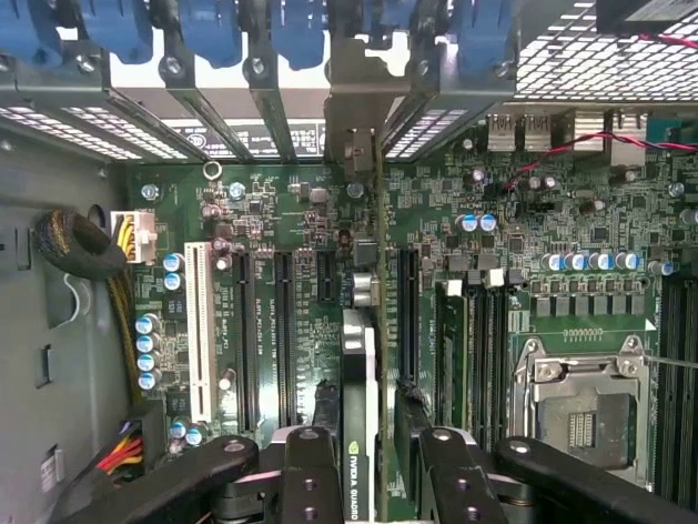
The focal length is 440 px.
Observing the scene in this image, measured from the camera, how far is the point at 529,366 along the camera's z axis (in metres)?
0.22

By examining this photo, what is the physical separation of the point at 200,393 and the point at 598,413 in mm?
208

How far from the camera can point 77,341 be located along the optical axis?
0.18m

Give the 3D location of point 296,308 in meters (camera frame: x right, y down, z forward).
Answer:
(-0.026, 0.023, 0.220)

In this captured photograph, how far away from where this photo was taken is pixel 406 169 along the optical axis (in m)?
0.22

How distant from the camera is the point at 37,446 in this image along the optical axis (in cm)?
15.1

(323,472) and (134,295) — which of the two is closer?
(323,472)

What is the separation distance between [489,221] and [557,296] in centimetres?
5.5

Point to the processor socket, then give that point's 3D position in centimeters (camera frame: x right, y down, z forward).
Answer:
(580,406), at (12.4, 7.7, 23.1)

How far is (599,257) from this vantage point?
0.731 feet

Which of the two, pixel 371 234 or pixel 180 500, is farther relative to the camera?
pixel 371 234

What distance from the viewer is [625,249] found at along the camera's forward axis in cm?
23.1

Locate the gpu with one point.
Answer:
[358,383]

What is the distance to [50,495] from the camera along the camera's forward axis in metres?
0.16

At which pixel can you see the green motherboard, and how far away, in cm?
(271,207), 21.6 cm

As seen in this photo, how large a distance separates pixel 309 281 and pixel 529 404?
13.3 centimetres

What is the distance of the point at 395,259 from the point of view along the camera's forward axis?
22.1 centimetres

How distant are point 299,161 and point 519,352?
0.15 metres

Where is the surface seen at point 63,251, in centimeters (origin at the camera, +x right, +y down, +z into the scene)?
(-9.9, -0.4, 14.9)

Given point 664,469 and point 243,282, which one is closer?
point 243,282
